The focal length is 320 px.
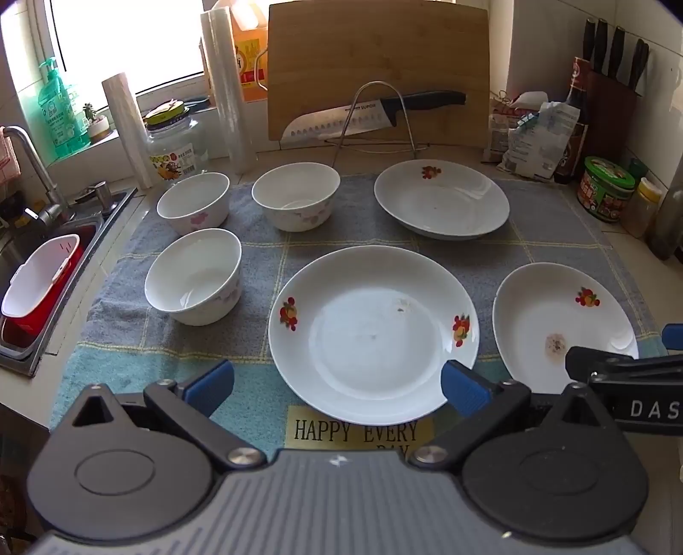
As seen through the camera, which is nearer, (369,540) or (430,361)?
(369,540)

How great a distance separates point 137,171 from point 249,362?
1.573 ft

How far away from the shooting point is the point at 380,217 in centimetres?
40.1

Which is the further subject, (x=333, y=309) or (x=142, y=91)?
(x=142, y=91)

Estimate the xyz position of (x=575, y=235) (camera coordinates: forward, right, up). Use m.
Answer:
(0.365, 0.345, 0.077)

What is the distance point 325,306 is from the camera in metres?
0.31

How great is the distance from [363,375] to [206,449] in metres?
0.21

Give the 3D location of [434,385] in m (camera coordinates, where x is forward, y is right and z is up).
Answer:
(0.238, 0.077, -0.078)

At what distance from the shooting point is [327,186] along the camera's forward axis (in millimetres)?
396

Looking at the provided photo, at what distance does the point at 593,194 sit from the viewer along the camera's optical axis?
1.242 feet

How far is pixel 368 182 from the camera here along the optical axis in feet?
1.50

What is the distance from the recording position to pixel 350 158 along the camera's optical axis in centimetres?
51.4

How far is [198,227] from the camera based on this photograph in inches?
14.83

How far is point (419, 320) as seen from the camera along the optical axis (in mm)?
292

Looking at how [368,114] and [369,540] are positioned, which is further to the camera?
[368,114]

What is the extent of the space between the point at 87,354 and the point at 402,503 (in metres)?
0.39

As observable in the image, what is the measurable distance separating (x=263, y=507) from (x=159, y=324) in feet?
1.03

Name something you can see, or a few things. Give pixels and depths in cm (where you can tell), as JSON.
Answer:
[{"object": "bamboo cutting board", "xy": [378, 64], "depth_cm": 39.2}, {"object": "sink", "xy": [88, 233], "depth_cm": 46.6}, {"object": "knife", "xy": [372, 113], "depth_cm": 42.4}, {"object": "grey-blue towel", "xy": [384, 239]}]
